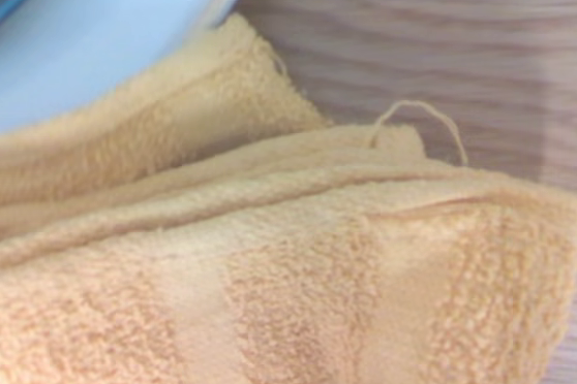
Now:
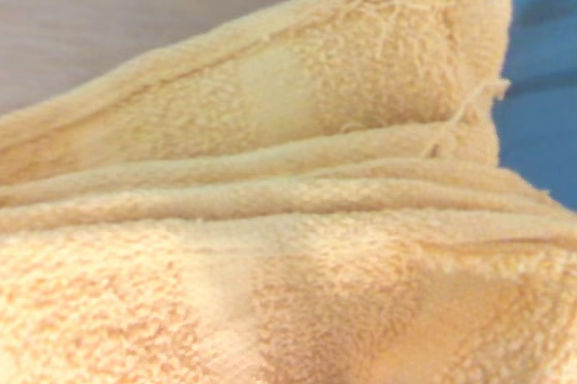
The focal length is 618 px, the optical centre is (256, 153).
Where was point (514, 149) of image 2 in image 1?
out of view
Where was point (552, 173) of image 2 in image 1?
out of view
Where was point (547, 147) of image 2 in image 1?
out of view
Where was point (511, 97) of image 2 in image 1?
out of view
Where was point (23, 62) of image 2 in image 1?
out of view
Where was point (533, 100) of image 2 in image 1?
out of view
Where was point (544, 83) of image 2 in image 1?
out of view
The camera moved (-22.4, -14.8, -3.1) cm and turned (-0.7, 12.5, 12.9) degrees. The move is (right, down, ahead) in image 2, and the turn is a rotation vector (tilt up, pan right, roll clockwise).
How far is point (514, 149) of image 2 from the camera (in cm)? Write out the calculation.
Match in image 1: out of view, so can't triangulate
Depth by eye: about 17.1 cm
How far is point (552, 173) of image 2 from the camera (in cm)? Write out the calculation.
Match in image 1: out of view, so can't triangulate
Depth by eye: about 17.2 cm
